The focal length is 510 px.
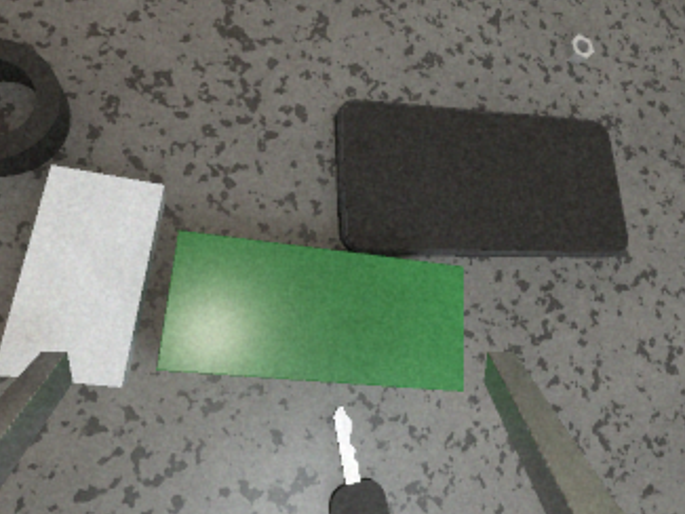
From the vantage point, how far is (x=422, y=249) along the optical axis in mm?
230

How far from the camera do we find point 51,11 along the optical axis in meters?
0.203

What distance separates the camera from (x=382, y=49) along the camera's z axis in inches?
9.78

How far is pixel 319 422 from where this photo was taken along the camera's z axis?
0.701 ft

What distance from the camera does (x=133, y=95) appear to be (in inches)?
8.22

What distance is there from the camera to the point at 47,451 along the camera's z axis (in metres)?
0.184

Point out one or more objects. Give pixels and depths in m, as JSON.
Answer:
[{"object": "phone", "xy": [475, 184], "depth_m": 0.242}, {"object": "block", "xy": [312, 314], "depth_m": 0.179}, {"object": "nut", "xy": [578, 49], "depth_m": 0.285}, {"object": "key", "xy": [355, 498], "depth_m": 0.211}]
